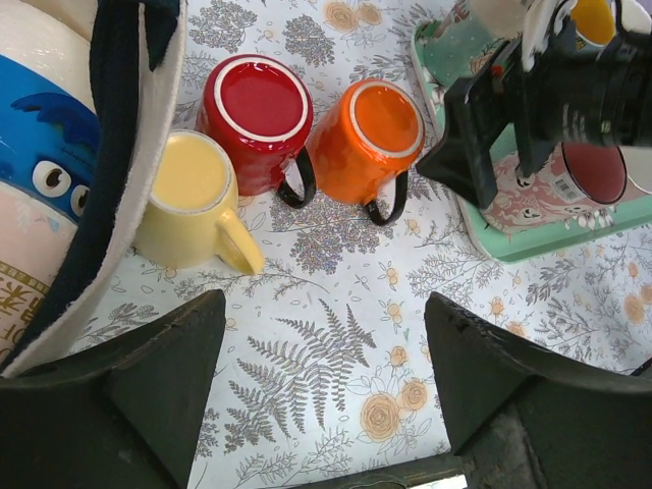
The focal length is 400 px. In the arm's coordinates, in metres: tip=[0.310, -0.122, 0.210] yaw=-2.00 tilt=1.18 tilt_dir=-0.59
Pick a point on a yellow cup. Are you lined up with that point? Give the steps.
Yellow cup: at (191, 224)
Where the gripper would land if lowered straight down: (234, 334)
Error right in the image ≈ -0.046 m
Error up in the image ≈ 0.057 m
Image right, in the arm's axes = (cos(yaw), sin(yaw)) = (cos(-2.00), sin(-2.00)) = (-0.416, -0.909)
Image up, in the arm's axes = (-sin(yaw), cos(yaw)) = (0.909, -0.416)
Move = error right · image right + error up · image up = -0.046 · (-0.416, -0.909) + 0.057 · (0.909, -0.416) = (0.071, 0.018) m
Target = tip + move = (0.310, -0.122) + (0.071, 0.018) = (0.381, -0.104) m
Distance to move = √(0.071² + 0.018²) = 0.073 m
Lined up (within 0.02 m)? 0.073 ≥ 0.02, so no
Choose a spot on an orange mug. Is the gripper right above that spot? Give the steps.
Orange mug: at (365, 145)
Where the gripper would land if lowered straight down: (234, 334)
Error right in the image ≈ 0.078 m
Error up in the image ≈ 0.145 m
Image right, in the arm's axes = (cos(yaw), sin(yaw)) = (cos(-2.00), sin(-2.00)) = (-0.416, -0.909)
Image up, in the arm's axes = (-sin(yaw), cos(yaw)) = (0.909, -0.416)
Move = error right · image right + error up · image up = 0.078 · (-0.416, -0.909) + 0.145 · (0.909, -0.416) = (0.099, -0.131) m
Target = tip + move = (0.310, -0.122) + (0.099, -0.131) = (0.409, -0.253) m
Distance to move = √(0.099² + (-0.131)²) = 0.164 m
Lined up (within 0.02 m)? 0.164 ≥ 0.02, so no
